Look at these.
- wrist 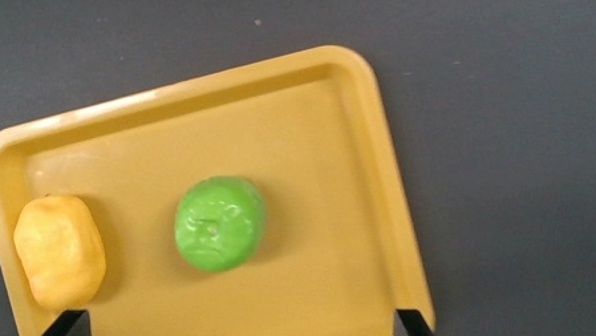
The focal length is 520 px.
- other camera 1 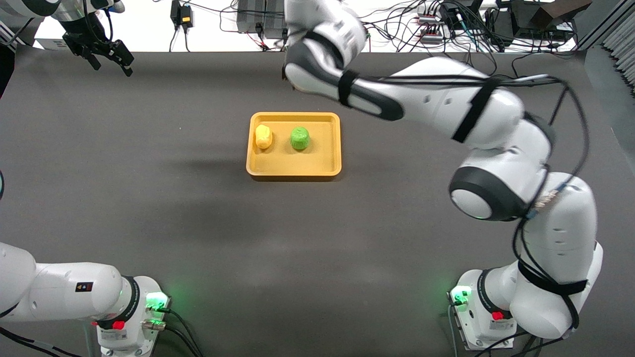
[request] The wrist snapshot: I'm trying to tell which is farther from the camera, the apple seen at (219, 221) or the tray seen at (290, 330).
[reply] The tray
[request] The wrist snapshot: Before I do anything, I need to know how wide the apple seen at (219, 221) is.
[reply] 6.6 centimeters
